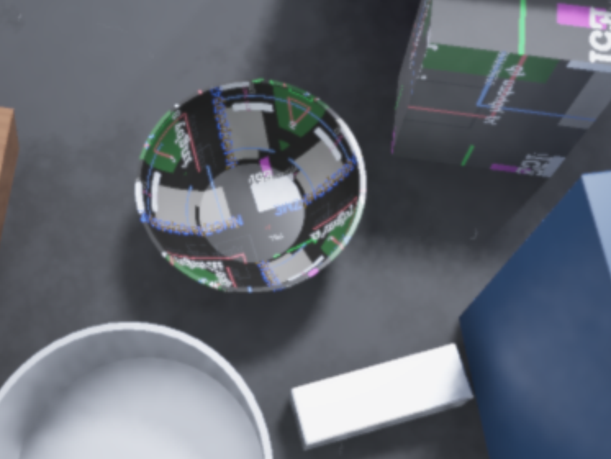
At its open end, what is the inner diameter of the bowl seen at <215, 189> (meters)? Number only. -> 0.086
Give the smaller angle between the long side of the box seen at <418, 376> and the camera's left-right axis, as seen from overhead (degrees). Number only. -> 16
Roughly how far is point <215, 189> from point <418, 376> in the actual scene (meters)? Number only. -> 0.115
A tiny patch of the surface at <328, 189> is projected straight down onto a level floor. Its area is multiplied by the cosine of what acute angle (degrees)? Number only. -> 54
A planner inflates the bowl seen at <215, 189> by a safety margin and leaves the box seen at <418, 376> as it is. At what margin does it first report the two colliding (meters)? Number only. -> 0.036
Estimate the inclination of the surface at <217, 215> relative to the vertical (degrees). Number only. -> 90
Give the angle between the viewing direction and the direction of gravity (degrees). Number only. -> 19
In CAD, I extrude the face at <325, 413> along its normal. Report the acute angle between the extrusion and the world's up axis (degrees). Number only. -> 0
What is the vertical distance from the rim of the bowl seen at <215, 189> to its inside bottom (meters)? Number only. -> 0.037
